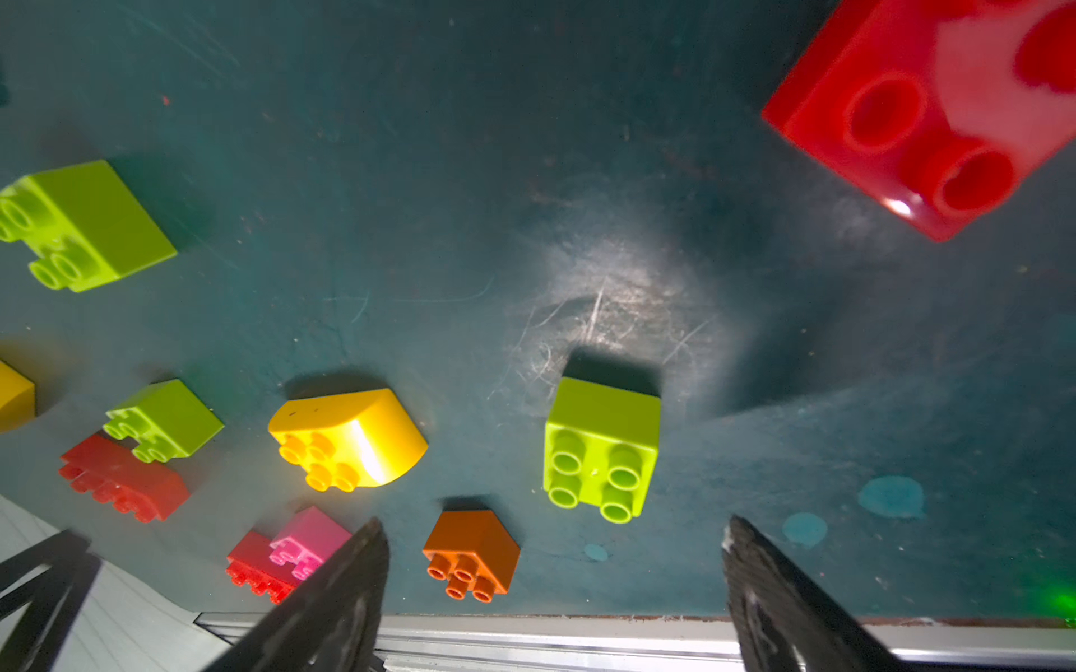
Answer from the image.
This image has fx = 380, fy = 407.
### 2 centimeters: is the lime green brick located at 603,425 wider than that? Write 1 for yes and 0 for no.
1

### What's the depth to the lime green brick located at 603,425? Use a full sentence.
In camera coordinates, the lime green brick located at 603,425 has a depth of 10.4 centimeters.

